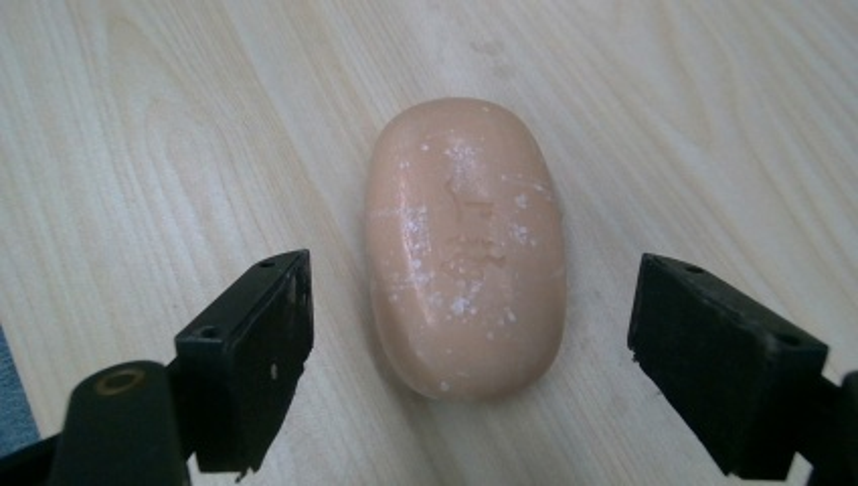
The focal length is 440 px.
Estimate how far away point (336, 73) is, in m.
0.16
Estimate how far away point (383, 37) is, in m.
0.16
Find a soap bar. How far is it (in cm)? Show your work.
Pixel: (464, 244)
Edge pixels: (453, 98), (476, 396)
Span in the image = √((476 - 453)² + (396 - 98)²) = 299 px
Real span ≈ 9.0 cm
Depth = focal length · real span / span in the image = 440 · 9.0 / 299 = 13.2 cm
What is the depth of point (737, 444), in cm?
6.7
